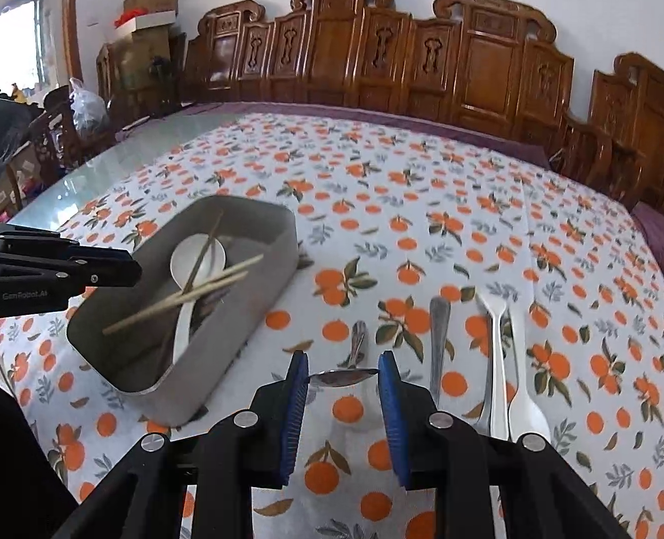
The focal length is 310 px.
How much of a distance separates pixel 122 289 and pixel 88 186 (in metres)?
0.496

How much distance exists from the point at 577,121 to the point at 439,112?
0.582 meters

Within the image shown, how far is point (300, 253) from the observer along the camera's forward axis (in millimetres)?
317

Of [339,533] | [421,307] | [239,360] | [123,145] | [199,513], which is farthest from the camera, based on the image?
[123,145]

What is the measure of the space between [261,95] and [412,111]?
799mm

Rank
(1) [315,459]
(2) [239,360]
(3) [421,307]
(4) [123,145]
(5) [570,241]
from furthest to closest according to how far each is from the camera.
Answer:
(4) [123,145] > (5) [570,241] > (3) [421,307] > (2) [239,360] > (1) [315,459]

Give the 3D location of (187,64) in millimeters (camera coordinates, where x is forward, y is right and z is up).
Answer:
(1549, -955, 1353)

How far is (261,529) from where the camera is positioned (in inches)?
5.16

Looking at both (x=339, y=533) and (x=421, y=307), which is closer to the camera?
(x=339, y=533)

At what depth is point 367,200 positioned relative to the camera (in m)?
0.396

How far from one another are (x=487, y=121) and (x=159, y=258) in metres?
1.251

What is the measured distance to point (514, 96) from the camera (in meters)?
0.942

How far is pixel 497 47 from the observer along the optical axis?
0.881 meters

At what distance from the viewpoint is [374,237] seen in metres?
0.336

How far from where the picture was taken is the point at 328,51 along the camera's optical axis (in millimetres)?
1198

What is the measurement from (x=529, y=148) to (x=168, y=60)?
1.971 m

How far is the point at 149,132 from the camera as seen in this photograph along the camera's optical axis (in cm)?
77.5

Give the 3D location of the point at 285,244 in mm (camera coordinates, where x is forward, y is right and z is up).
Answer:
(256, -39, 21)

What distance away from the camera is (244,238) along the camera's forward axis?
1.074 ft

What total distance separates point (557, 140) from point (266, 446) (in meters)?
1.371

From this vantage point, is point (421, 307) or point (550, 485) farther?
point (421, 307)

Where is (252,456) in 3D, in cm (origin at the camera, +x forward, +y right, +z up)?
(6.4, -2.0, -4.5)

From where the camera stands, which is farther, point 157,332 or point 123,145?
point 123,145
